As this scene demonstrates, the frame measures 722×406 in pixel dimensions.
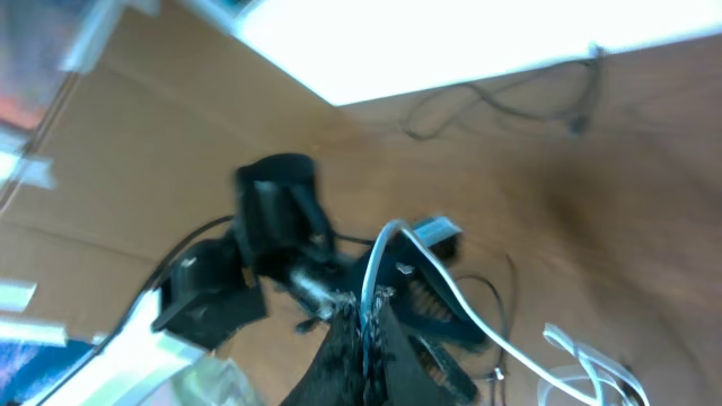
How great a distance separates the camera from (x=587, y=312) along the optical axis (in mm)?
445

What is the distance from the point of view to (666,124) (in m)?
0.462

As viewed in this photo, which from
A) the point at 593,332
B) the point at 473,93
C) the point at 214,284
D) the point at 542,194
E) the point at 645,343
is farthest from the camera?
the point at 473,93

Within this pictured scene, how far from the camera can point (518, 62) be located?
25.88 inches

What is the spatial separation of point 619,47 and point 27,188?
3.628 feet

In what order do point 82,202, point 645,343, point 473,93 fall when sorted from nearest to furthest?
point 645,343 → point 473,93 → point 82,202

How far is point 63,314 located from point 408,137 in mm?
864

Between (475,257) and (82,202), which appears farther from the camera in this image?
(82,202)

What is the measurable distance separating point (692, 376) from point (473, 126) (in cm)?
47.7

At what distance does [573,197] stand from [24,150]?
1005mm

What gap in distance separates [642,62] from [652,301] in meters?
0.337

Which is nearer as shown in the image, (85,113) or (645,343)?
(645,343)

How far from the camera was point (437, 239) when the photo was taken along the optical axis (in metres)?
0.307

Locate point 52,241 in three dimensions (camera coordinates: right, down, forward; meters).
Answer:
(-0.653, 0.088, 0.776)

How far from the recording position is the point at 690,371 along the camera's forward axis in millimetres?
362

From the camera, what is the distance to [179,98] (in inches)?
35.09

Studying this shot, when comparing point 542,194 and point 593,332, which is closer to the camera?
point 593,332

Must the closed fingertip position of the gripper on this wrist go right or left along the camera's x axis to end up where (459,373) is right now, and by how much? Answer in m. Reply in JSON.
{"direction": "right", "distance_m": 0.080}

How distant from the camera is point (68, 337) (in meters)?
0.813

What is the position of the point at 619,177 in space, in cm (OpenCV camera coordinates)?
(34.5, -3.1, 47.8)

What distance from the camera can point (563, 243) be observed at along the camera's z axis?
497 mm

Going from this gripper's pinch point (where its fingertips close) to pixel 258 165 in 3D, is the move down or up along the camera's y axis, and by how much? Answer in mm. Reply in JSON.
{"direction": "up", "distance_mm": 64}

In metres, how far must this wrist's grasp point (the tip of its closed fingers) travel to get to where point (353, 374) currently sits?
0.033

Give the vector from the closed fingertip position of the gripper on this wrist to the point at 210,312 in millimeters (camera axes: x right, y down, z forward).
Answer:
(-113, 51, 186)

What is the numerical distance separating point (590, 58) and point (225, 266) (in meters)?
0.621

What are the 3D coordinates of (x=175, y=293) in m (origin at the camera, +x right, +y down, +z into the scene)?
(-0.142, 0.072, 0.284)

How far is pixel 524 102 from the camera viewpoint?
63.7 centimetres
